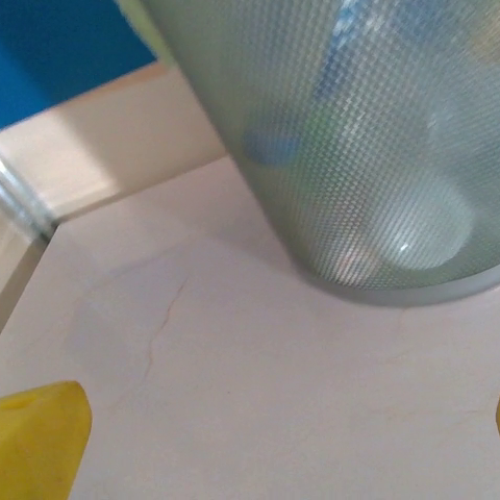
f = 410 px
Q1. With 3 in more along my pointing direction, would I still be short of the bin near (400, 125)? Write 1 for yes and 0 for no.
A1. 1

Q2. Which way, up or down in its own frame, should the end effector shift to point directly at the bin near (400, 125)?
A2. up

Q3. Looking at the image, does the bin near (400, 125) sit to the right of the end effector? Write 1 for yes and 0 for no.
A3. 1

